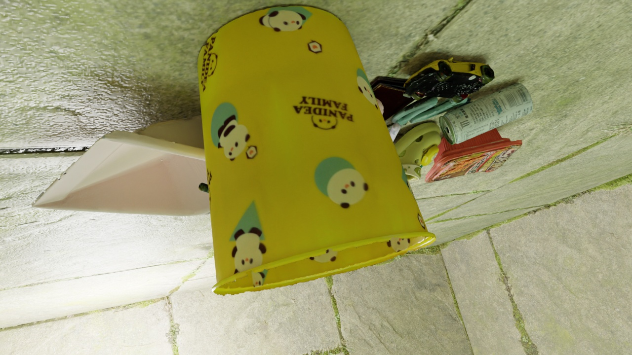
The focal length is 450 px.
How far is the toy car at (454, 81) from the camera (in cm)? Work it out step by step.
Endpoints: (407, 79), (494, 78)
Real size ~ 12.5 cm
Size in the image = sqrt((494 - 407)**2 + (79 - 78)**2) = 87 px
Depth = focal length * real size / size in the image = 450 * 12.5 / 87 = 64.7 cm
